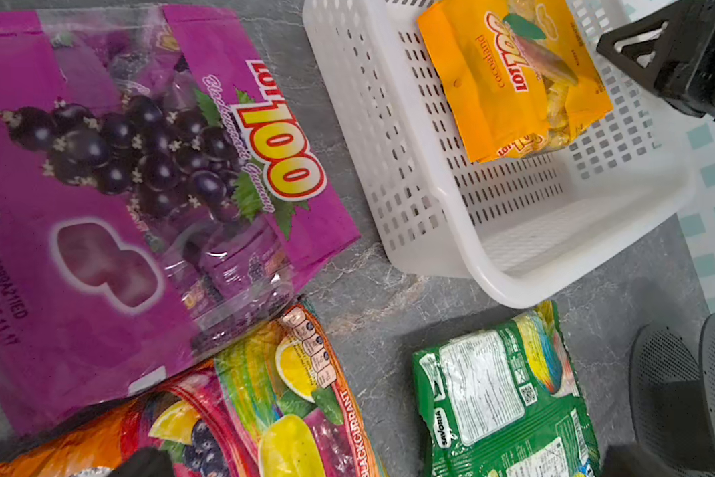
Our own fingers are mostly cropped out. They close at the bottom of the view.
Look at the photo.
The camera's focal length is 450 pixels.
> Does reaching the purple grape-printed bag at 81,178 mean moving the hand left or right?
left
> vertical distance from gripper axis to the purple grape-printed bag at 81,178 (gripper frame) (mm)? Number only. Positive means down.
-27
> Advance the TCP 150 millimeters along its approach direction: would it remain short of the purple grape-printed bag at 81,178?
No.
